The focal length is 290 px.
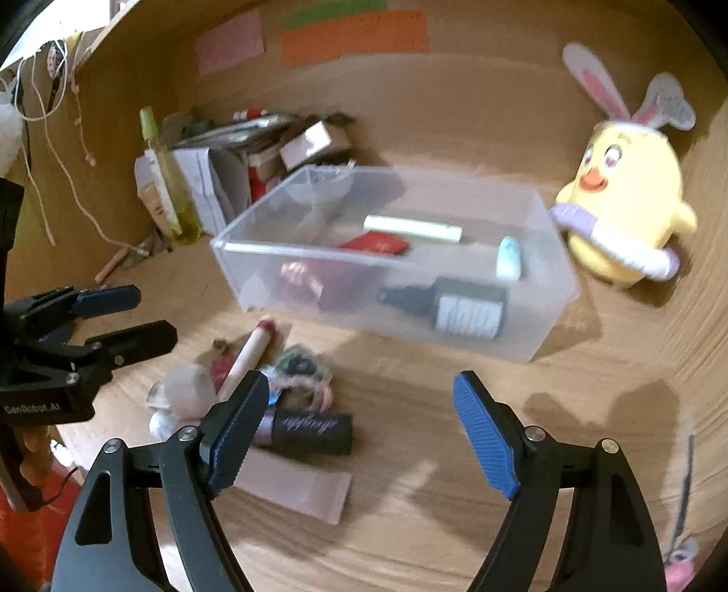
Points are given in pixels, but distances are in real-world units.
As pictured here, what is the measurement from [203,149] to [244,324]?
215 millimetres

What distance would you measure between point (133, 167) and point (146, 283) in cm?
23.6

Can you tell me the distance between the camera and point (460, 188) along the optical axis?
26.5 cm

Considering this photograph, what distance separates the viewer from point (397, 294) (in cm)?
18.2

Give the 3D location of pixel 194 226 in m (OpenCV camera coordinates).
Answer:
(-0.253, -0.105, 0.368)

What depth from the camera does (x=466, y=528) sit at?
111 mm

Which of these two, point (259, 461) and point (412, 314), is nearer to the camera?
point (259, 461)

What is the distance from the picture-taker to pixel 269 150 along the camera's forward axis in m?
0.328

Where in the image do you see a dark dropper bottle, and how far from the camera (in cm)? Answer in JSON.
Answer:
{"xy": [450, 304], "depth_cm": 17.3}

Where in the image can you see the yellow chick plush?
(629,216)

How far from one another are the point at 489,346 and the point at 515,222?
15.7 centimetres

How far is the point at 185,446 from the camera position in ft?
0.197

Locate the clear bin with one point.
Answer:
(545, 318)

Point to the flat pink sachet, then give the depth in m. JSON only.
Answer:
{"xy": [295, 491], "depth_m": 0.132}

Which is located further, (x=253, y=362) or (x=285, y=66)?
(x=285, y=66)

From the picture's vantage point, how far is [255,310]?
0.826 ft

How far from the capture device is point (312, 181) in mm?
311

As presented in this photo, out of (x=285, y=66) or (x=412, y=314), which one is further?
(x=285, y=66)

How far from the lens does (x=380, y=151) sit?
36.9cm

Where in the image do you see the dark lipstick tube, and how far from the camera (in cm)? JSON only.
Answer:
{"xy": [313, 428], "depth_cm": 14.2}

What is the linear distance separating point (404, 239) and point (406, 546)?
0.277 meters

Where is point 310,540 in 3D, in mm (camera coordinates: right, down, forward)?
(-29, 134, 113)
